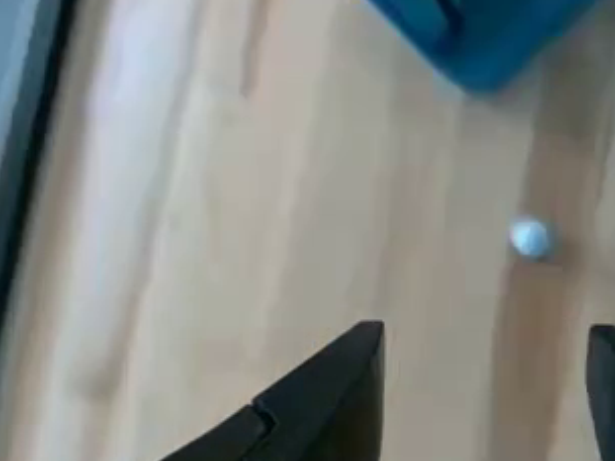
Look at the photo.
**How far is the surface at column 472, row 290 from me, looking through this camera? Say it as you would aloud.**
thirty-five centimetres

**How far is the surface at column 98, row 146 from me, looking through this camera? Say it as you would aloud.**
forty-five centimetres

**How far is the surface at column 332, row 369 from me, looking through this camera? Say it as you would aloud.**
nine centimetres

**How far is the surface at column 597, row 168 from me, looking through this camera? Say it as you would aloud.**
thirty-two centimetres

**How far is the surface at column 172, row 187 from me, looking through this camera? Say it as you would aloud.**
forty-three centimetres

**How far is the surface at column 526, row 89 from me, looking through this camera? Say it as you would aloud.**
thirty-four centimetres

